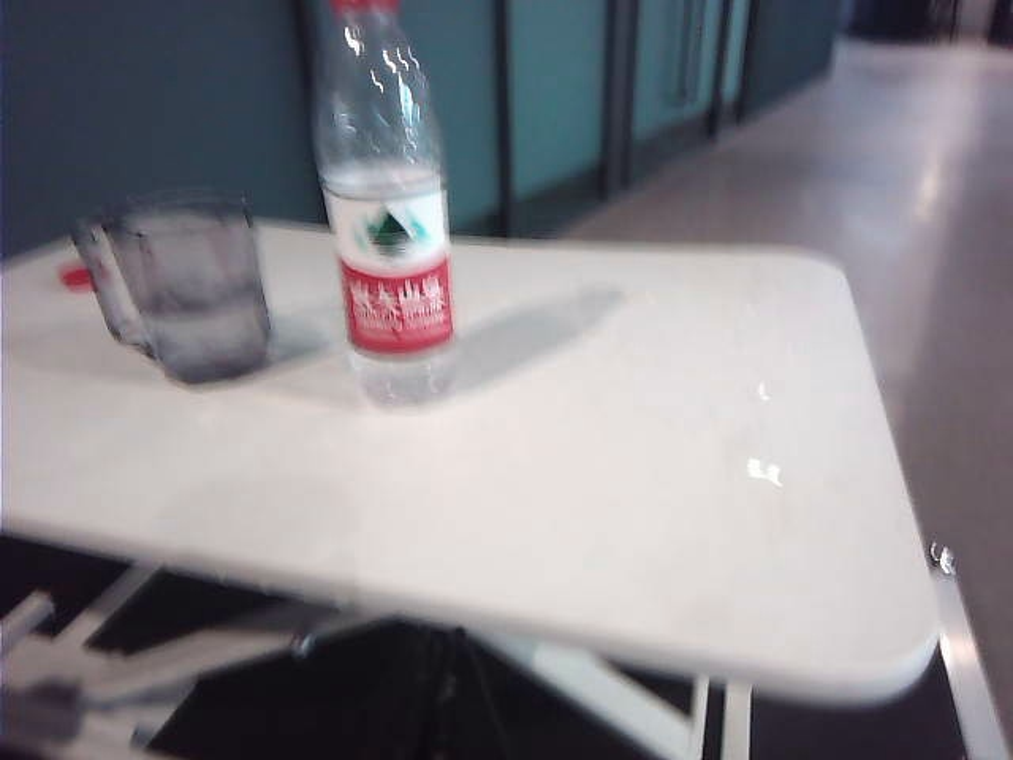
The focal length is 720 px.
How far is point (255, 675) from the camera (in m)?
0.63
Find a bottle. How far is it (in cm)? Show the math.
Location: (374, 122)
Edge pixels: (327, 208), (444, 191)
Span in the image = sqrt((444 - 327)^2 + (208 - 191)^2) = 118 px
True span: about 5.9 cm
Distance from the camera = focal length * true span / span in the image = 720 * 5.9 / 118 = 36.0 cm
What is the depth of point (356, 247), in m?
0.36
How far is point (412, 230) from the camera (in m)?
0.36
